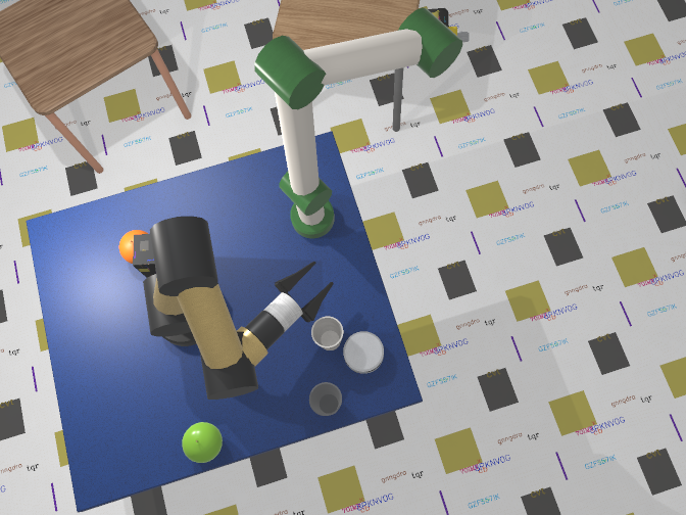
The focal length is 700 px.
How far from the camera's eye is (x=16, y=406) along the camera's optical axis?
2.35 metres

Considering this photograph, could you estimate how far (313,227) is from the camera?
1543 millimetres

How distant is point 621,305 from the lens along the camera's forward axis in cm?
235.0

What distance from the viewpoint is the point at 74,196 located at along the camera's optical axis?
8.439ft

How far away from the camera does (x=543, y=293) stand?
237.6 cm

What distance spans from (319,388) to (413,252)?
1.12 meters

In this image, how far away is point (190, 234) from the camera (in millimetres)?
1150

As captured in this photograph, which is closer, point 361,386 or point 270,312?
point 270,312

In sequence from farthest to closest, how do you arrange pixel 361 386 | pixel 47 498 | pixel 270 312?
pixel 47 498 → pixel 361 386 → pixel 270 312

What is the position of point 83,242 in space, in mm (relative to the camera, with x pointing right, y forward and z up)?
(-590, 1596, 34)

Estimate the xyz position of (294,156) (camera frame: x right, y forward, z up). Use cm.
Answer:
(-8.6, 123.8, 17.8)

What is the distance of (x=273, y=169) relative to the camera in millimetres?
1629

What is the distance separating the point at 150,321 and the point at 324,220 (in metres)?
0.43

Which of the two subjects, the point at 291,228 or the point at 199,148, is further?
the point at 199,148

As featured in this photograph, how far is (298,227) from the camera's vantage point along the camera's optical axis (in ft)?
5.07

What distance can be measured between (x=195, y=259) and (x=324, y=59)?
1.241ft

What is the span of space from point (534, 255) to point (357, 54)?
1.55 metres
